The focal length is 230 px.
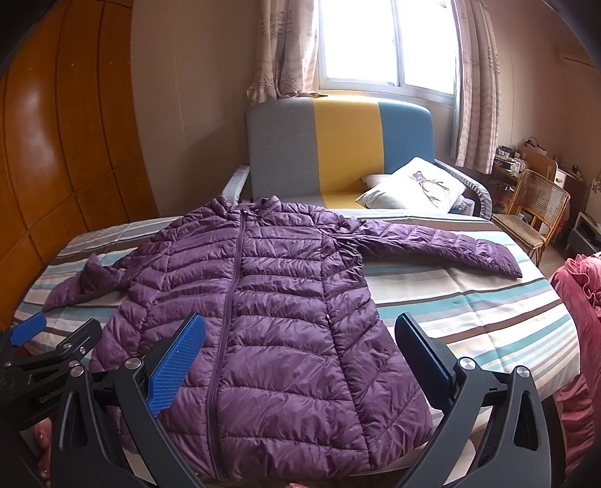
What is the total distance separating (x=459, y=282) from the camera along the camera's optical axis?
384 millimetres

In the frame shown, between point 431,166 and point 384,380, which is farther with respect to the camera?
point 431,166

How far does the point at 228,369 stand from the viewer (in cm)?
22.5

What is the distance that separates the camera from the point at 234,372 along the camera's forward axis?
22.2 centimetres

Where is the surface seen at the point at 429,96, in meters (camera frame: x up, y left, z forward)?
(1.123, -0.939, 1.245)

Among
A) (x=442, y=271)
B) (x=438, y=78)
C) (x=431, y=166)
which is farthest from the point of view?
(x=438, y=78)

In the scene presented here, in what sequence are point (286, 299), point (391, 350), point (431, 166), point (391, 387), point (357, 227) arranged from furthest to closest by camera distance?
point (431, 166) → point (357, 227) → point (286, 299) → point (391, 350) → point (391, 387)

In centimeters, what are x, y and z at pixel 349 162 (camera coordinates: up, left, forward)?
(48.4, -26.9, 121.7)

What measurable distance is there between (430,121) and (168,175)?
6.303ft

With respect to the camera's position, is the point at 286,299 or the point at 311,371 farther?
the point at 286,299

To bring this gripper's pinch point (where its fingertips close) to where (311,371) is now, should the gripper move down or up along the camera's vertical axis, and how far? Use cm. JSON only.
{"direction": "down", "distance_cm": 9.6}

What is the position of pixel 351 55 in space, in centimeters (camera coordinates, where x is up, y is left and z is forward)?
(133.2, -34.0, 115.6)

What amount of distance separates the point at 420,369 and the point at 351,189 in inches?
50.46

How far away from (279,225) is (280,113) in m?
0.91

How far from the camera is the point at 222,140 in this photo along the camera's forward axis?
4.706 ft

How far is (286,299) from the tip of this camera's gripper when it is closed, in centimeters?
19.5

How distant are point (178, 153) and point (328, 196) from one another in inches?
46.48

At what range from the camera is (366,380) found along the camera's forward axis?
21.4 cm

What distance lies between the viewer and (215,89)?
3.982ft

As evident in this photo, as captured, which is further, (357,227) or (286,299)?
(357,227)

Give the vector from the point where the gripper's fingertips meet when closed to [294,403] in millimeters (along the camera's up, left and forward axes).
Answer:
(-118, 8, 66)

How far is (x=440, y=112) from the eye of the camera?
4.211ft

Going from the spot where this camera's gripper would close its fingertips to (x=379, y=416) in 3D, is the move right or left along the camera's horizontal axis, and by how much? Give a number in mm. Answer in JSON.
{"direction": "right", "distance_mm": 76}

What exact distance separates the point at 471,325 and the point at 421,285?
0.12 metres

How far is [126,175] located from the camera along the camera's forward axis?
1266 millimetres

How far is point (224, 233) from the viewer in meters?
0.48

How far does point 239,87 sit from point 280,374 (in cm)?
160.3
